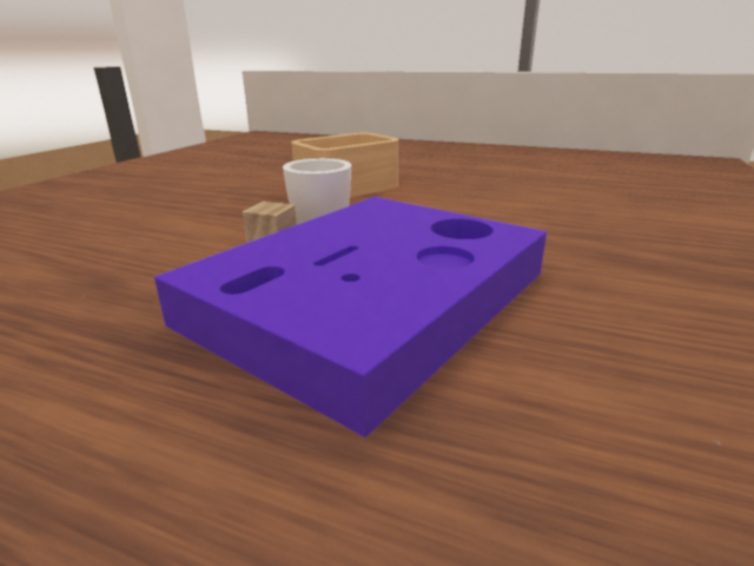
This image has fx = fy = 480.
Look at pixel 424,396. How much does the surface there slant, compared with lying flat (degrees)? 0
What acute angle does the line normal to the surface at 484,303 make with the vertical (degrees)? 90
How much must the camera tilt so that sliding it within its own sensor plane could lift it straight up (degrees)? 26
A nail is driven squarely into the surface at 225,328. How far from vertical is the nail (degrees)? 90
